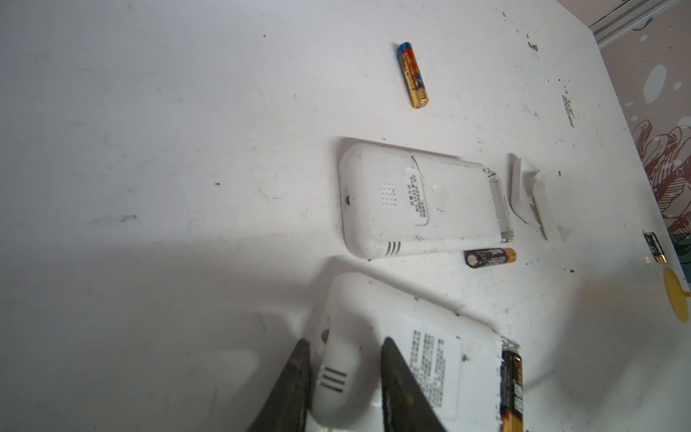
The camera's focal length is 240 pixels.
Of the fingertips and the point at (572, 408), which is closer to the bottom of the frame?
the point at (572, 408)
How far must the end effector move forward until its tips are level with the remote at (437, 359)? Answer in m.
about 0.007 m
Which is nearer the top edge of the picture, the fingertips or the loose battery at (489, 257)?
the loose battery at (489, 257)
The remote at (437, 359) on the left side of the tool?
no
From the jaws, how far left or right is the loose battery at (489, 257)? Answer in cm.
right by 9.5 cm
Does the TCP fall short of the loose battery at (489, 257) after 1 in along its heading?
yes
